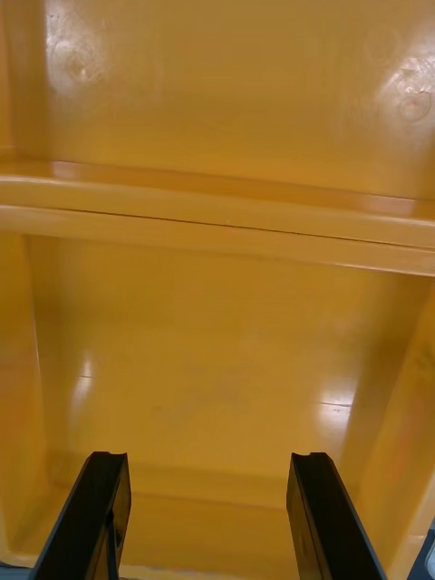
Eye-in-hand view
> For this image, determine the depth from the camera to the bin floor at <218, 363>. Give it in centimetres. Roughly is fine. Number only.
29
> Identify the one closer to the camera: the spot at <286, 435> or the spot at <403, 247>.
spot at <403, 247>
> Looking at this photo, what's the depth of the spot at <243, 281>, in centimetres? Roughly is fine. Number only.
27
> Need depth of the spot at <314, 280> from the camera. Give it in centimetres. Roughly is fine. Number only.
27
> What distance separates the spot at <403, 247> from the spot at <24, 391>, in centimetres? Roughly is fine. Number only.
29
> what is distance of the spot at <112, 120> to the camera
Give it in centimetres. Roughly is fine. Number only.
23
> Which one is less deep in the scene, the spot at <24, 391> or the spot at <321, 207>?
spot at <321, 207>
